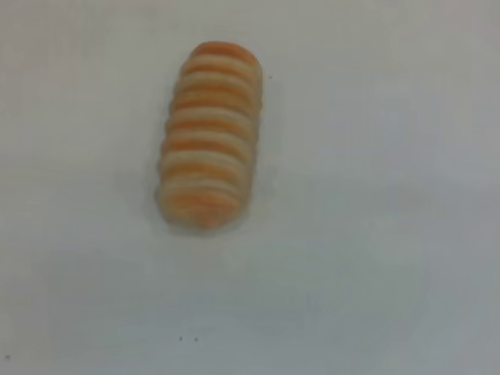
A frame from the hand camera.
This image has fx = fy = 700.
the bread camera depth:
18 inches.
